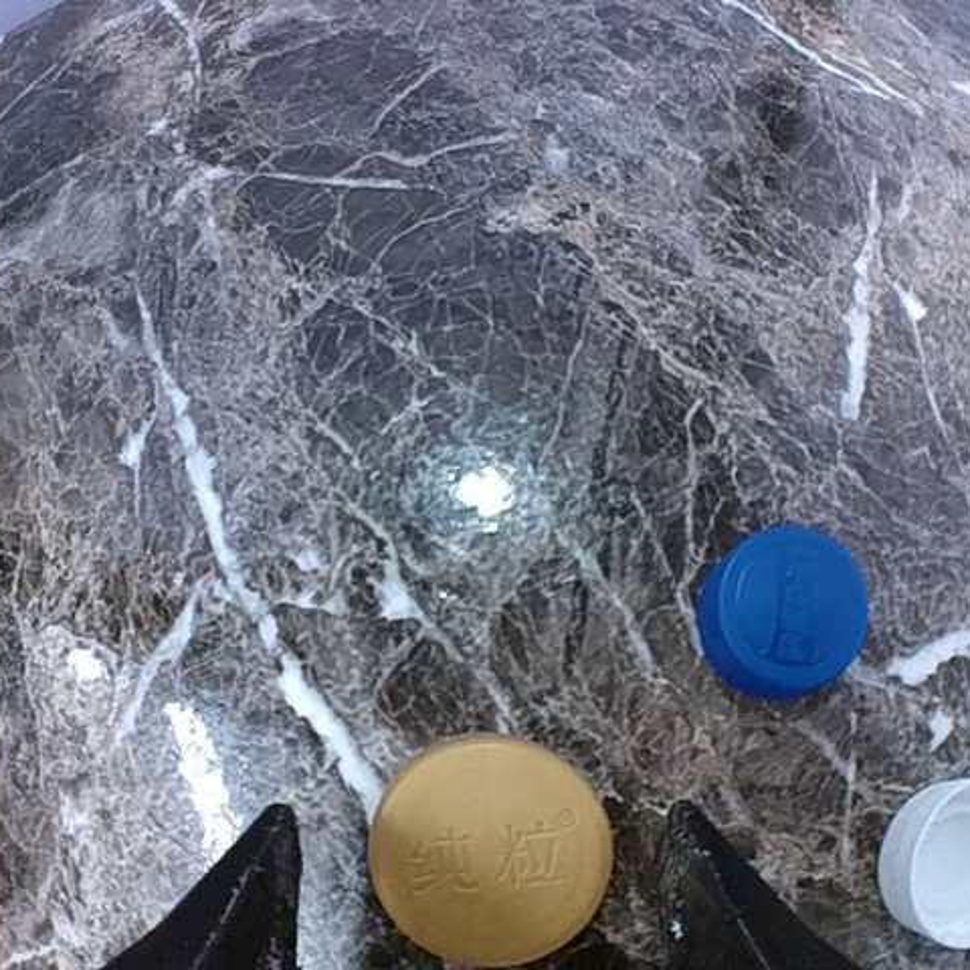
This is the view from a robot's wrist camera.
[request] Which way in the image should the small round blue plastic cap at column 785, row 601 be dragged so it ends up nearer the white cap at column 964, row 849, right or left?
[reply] right
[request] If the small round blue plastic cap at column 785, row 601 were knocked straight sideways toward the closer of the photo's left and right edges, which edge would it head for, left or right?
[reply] right
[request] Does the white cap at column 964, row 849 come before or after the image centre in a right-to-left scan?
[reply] before
